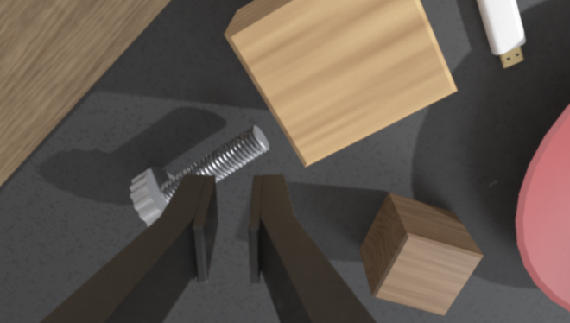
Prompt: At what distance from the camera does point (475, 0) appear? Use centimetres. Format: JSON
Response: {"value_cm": 17.4}

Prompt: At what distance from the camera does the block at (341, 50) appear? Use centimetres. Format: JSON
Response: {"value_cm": 13.0}

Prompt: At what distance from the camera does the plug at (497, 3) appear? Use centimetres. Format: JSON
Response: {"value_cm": 16.9}

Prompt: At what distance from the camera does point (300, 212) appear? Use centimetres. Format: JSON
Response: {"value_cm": 21.5}

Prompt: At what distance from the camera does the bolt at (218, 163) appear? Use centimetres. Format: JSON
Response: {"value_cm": 18.1}

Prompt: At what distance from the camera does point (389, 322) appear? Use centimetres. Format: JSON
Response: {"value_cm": 24.6}

